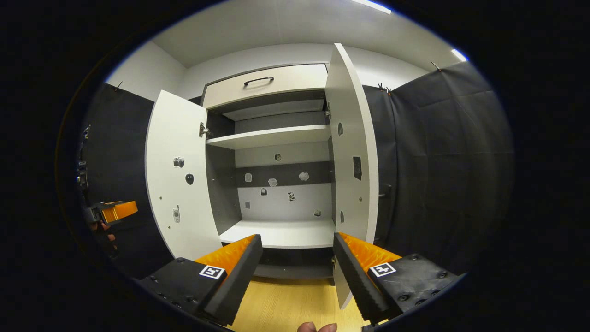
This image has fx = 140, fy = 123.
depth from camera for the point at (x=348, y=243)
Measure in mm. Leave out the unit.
110

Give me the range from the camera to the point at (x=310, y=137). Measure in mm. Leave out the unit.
500

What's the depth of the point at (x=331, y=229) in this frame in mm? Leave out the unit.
513

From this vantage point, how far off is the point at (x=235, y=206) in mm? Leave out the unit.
614

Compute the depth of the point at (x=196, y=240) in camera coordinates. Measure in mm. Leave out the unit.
309

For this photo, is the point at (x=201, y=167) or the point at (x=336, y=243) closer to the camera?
point at (x=336, y=243)

